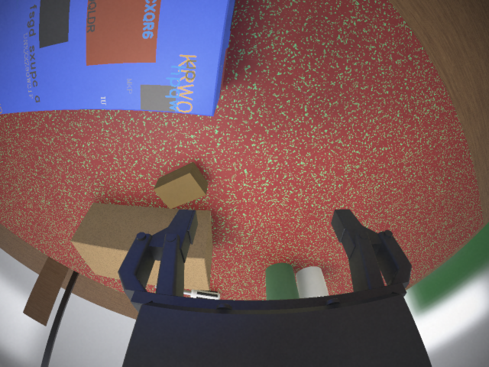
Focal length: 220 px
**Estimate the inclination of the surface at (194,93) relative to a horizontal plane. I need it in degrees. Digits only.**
0

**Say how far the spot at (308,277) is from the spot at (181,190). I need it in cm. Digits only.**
24.7

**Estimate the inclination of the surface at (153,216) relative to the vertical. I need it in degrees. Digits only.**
0

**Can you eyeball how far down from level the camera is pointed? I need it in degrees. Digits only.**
53

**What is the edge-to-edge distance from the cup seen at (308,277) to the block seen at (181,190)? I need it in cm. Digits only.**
22.7

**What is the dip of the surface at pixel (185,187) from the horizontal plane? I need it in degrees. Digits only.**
0

